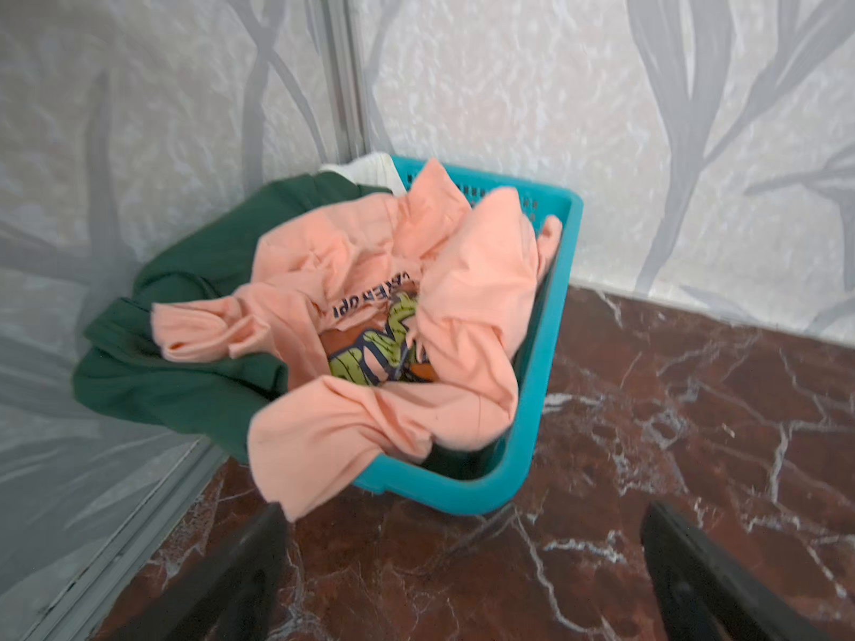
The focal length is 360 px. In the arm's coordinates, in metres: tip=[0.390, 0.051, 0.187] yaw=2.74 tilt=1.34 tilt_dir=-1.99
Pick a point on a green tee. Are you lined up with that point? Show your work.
Green tee: at (185, 389)
Going straight down, the gripper lands: below the image
Gap right in the image ~ -0.146 m
Gap up in the image ~ 0.088 m
Image right, in the arm's axes = (cos(yaw), sin(yaw)) = (cos(2.74), sin(2.74)) = (-0.920, 0.391)
Image up, in the arm's axes = (-sin(yaw), cos(yaw)) = (-0.391, -0.920)
Move = gap right * image right + gap up * image up = -0.146 * (-0.920, 0.391) + 0.088 * (-0.391, -0.920) = (0.100, -0.138) m
New position = tip + move = (0.390, 0.051) + (0.100, -0.138) = (0.490, -0.087) m
Length of the move = sqrt(0.100**2 + (-0.138)**2) = 0.170 m
Lined up (within 0.02 m)? 0.170 >= 0.02, so no
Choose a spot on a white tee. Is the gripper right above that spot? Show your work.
White tee: at (367, 169)
Going straight down, the gripper lands: below the image
Gap right in the image ~ -0.107 m
Gap up in the image ~ 0.392 m
Image right, in the arm's axes = (cos(yaw), sin(yaw)) = (cos(2.74), sin(2.74)) = (-0.920, 0.391)
Image up, in the arm's axes = (-sin(yaw), cos(yaw)) = (-0.391, -0.920)
Move = gap right * image right + gap up * image up = -0.107 * (-0.920, 0.391) + 0.392 * (-0.391, -0.920) = (-0.055, -0.402) m
New position = tip + move = (0.390, 0.051) + (-0.055, -0.402) = (0.335, -0.351) m
Length of the move = sqrt((-0.055)**2 + (-0.402)**2) = 0.406 m
Lined up (within 0.02 m)? 0.406 >= 0.02, so no
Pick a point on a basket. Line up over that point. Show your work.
Basket: at (543, 356)
Going straight down, the gripper lands: below the image
Gap right in the image ~ 0.055 m
Gap up in the image ~ 0.120 m
Image right, in the arm's axes = (cos(yaw), sin(yaw)) = (cos(2.74), sin(2.74)) = (-0.920, 0.391)
Image up, in the arm's axes = (-sin(yaw), cos(yaw)) = (-0.391, -0.920)
Move = gap right * image right + gap up * image up = 0.055 * (-0.920, 0.391) + 0.120 * (-0.391, -0.920) = (-0.098, -0.089) m
New position = tip + move = (0.390, 0.051) + (-0.098, -0.089) = (0.292, -0.038) m
Length of the move = sqrt((-0.098)**2 + (-0.089)**2) = 0.132 m
Lined up to begin with (within 0.02 m)? 0.132 >= 0.02, so no
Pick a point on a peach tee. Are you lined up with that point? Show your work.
Peach tee: at (471, 278)
Going straight down, the gripper lands: below the image
Gap right in the image ~ 0.009 m
Gap up in the image ~ 0.167 m
Image right, in the arm's axes = (cos(yaw), sin(yaw)) = (cos(2.74), sin(2.74)) = (-0.920, 0.391)
Image up, in the arm's axes = (-sin(yaw), cos(yaw)) = (-0.391, -0.920)
Move = gap right * image right + gap up * image up = 0.009 * (-0.920, 0.391) + 0.167 * (-0.391, -0.920) = (-0.074, -0.150) m
New position = tip + move = (0.390, 0.051) + (-0.074, -0.150) = (0.316, -0.099) m
Length of the move = sqrt((-0.074)**2 + (-0.150)**2) = 0.167 m
Lined up (within 0.02 m)? 0.167 >= 0.02, so no
